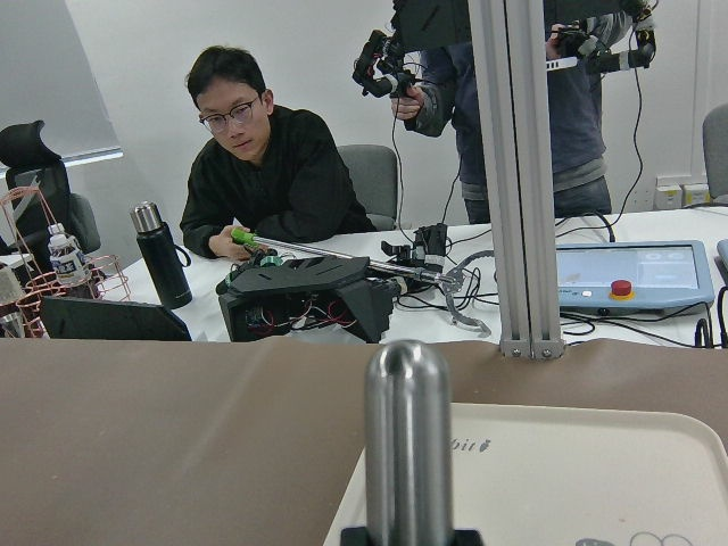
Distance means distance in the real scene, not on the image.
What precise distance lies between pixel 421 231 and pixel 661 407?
24.42 inches

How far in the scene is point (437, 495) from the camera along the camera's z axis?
0.343 feet

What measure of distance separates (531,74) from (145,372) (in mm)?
633

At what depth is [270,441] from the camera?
566 millimetres

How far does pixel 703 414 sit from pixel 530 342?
0.579ft

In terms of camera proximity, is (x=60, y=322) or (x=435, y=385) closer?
(x=435, y=385)

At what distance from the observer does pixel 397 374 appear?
0.108m

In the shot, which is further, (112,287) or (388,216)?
(388,216)

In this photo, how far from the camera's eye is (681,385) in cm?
51.8

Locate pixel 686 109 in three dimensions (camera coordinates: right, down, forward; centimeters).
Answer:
(138.4, -69.7, 226.0)

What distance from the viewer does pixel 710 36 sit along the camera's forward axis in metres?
2.118

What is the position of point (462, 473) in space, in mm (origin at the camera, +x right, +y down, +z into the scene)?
(87, 182, 473)

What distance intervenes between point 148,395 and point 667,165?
2.443 m

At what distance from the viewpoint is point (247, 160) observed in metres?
1.425

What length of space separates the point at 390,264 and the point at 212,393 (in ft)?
1.570

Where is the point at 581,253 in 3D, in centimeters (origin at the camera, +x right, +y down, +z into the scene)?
(41.0, -3.5, 99.7)

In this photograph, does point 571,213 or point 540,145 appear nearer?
point 540,145

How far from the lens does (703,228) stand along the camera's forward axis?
1067mm

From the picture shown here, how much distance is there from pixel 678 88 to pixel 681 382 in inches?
85.89

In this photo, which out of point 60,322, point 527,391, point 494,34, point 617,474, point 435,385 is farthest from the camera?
point 60,322

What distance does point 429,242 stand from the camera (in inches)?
40.81

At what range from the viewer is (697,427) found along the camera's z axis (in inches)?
17.97

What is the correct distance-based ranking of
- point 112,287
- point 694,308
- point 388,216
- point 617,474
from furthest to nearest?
point 388,216 → point 112,287 → point 694,308 → point 617,474
